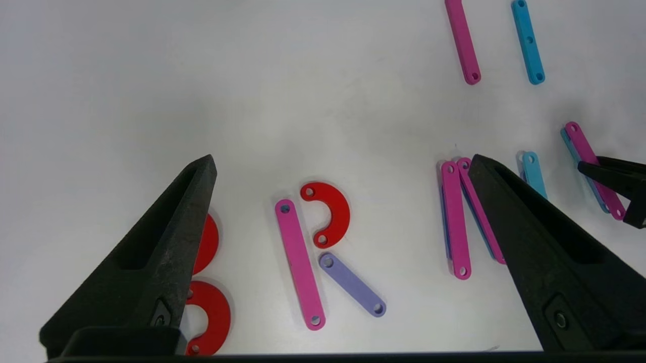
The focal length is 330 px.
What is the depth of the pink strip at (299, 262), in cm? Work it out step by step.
Physical span: about 13.1 cm
Opposite edges: (282, 199), (317, 329)
Apparent span = sqrt((317 - 282)^2 + (329 - 199)^2) = 135 px
Distance from the camera = focal length * physical span / apparent span = 330 * 13.1 / 135 = 32.0 cm
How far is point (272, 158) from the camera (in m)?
0.339
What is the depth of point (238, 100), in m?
0.341
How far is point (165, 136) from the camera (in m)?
0.322
